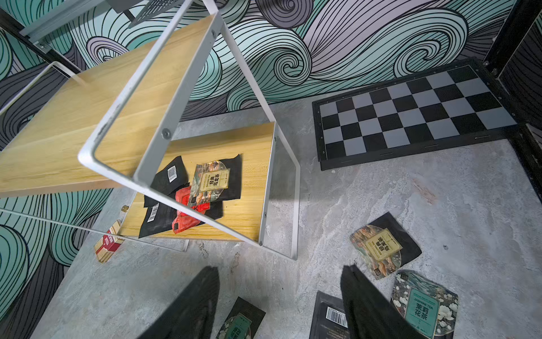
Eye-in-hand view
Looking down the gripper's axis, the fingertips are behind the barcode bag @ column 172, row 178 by 24.7 cm.
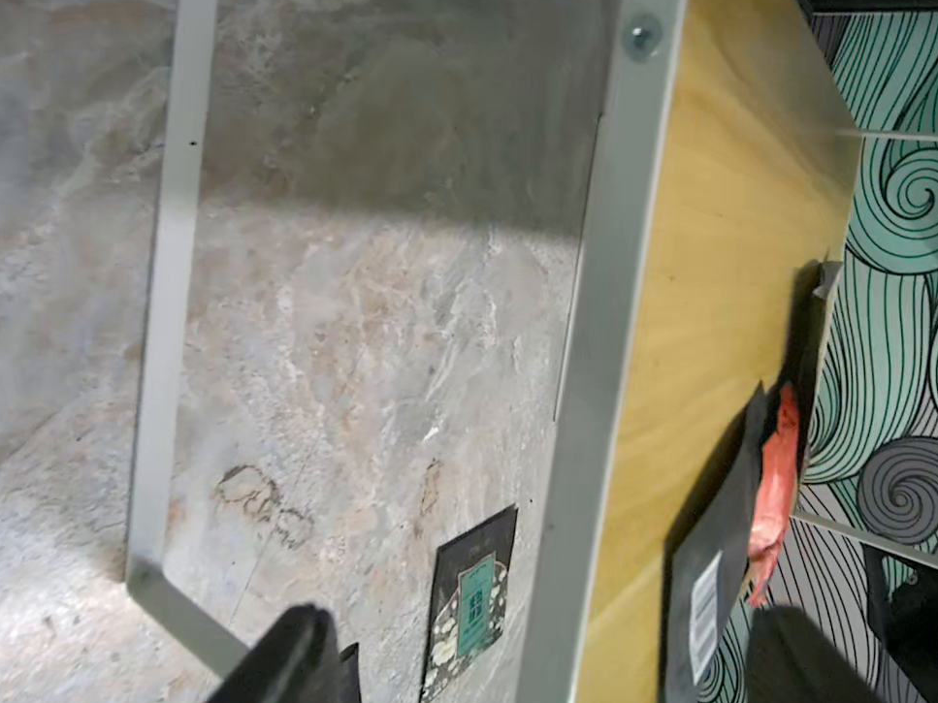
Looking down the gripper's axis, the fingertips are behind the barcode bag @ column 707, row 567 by 6.7 cm.
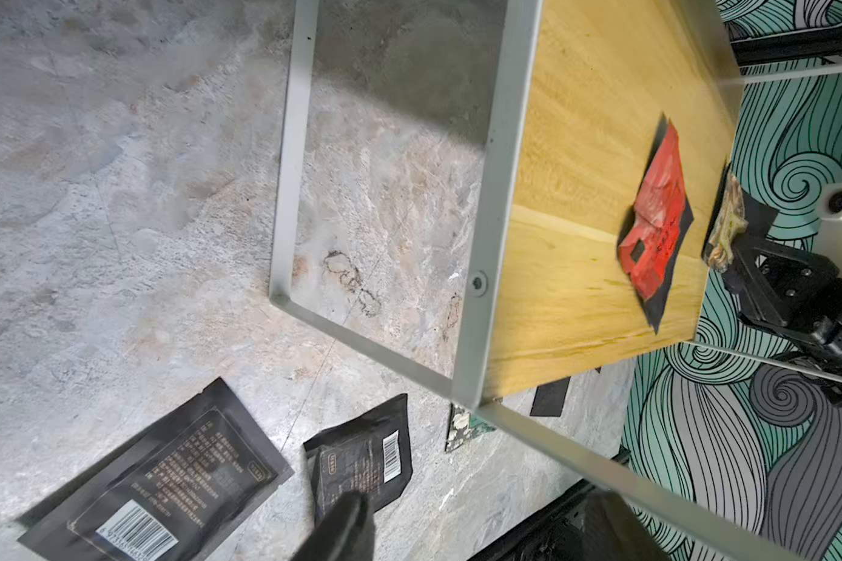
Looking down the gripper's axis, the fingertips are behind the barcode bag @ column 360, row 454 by 14.7 cm.
